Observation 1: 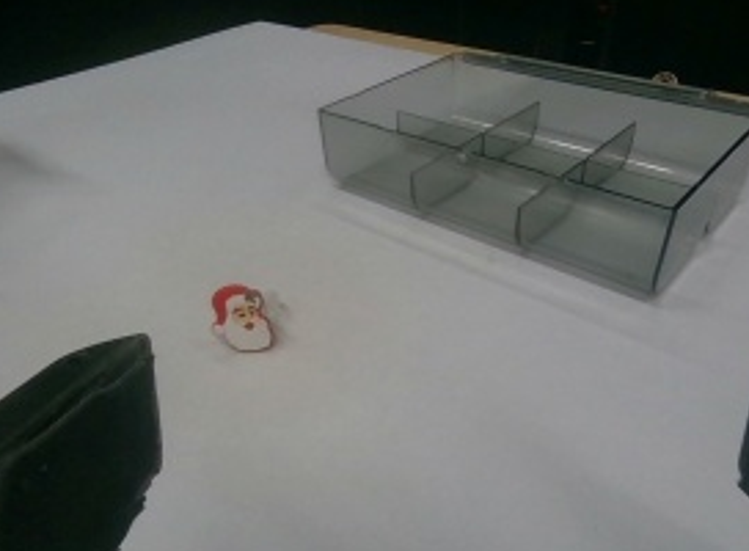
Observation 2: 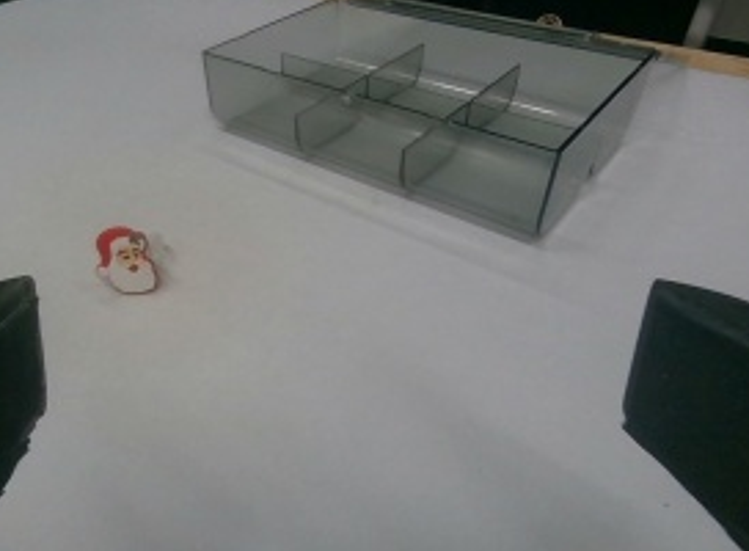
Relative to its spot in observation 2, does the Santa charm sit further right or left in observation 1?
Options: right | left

right

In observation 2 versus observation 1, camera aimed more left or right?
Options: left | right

right

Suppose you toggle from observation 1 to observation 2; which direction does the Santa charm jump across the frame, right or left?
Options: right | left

left

